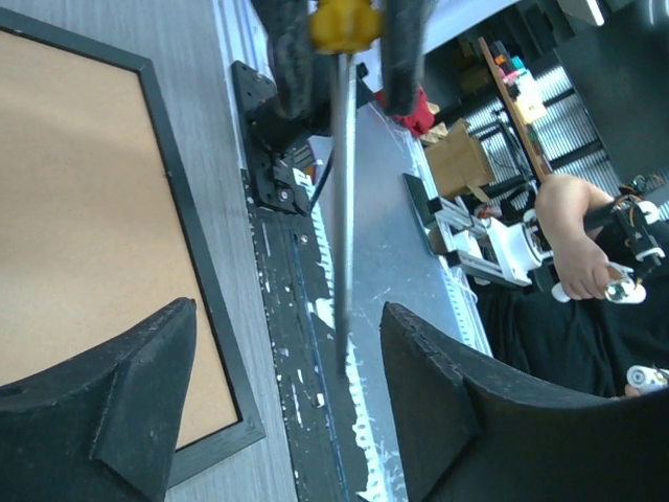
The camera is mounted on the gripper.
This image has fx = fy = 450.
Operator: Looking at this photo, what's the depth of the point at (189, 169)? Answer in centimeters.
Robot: Around 41.9 centimeters.
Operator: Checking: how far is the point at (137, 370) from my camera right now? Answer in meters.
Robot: 0.089 meters, roughly.
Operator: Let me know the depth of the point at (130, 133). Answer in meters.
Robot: Depth: 0.360 meters.
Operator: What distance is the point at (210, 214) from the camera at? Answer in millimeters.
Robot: The point at (210, 214) sits about 418 millimeters away.
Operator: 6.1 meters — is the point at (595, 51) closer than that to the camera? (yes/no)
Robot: yes
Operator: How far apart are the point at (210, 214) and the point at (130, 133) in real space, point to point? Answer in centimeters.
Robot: My estimate is 10.1 centimeters.
